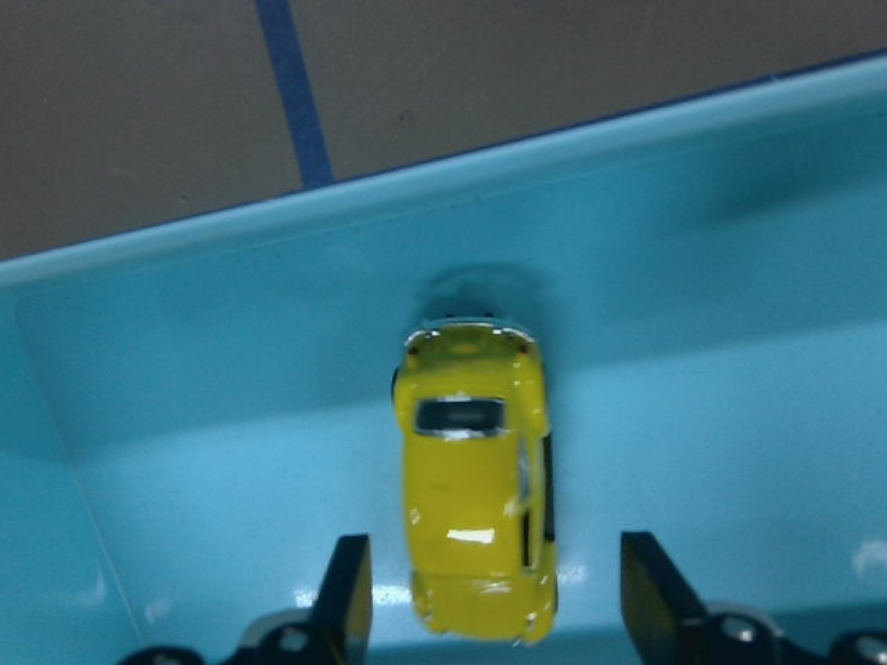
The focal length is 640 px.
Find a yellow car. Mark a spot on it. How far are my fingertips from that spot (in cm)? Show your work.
Where the fingertips would meet: at (493, 564), depth ≈ 16.0 cm
Yellow car: at (469, 381), depth ≈ 17.7 cm
Forward = object depth − fingertip depth = 17.7 − 16.0 = 1.7 cm
Right of the fingertips ≈ -0.5 cm
Down from the fingertips ≈ -4.4 cm
Straight-line distance = √(forward² + right² + down²) = √(1.7² + (-0.5)² + (-4.4)²) = 4.7 cm
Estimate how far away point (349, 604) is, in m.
0.122
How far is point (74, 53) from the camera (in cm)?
20.6
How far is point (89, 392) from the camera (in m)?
0.229
